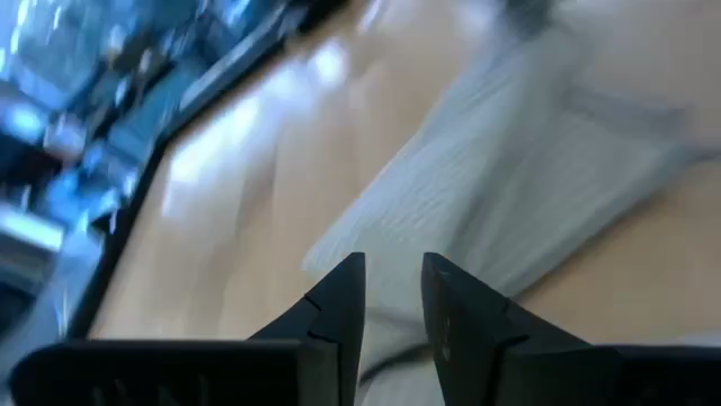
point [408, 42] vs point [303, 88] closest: point [408, 42]
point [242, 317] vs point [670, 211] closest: point [670, 211]
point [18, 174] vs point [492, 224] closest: point [492, 224]
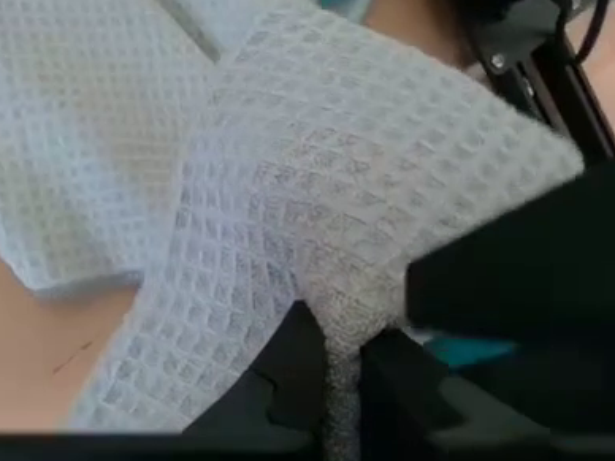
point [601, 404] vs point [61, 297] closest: point [601, 404]
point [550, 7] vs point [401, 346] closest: point [401, 346]
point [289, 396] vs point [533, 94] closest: point [289, 396]
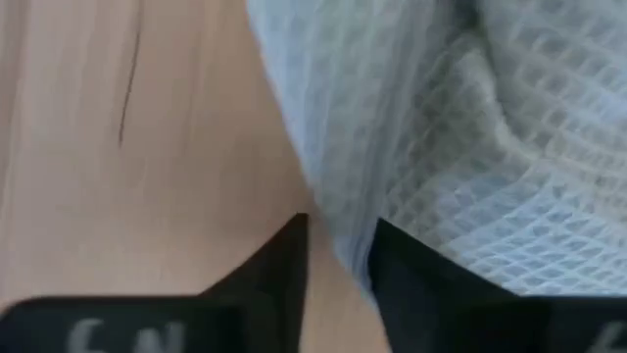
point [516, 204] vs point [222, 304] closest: point [222, 304]
